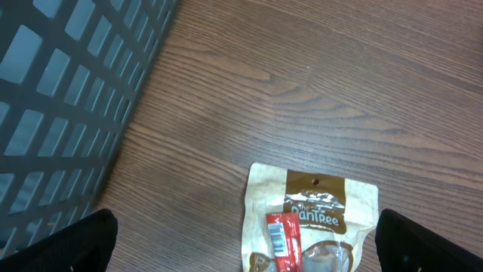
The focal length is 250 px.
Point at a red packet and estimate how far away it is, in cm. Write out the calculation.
Pixel: (282, 222)
Opposite edges: (272, 243), (299, 241)
Apparent size = sqrt((299 - 272)^2 + (243 - 241)^2) = 27 px
Real size: about 3.0 cm
Depth = focal length * real size / apparent size = 250 * 3.0 / 27 = 27.8 cm
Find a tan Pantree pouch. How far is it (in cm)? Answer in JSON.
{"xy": [333, 201], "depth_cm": 28.6}
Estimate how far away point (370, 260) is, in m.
0.288
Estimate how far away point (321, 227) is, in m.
0.274
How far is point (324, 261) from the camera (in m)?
0.273
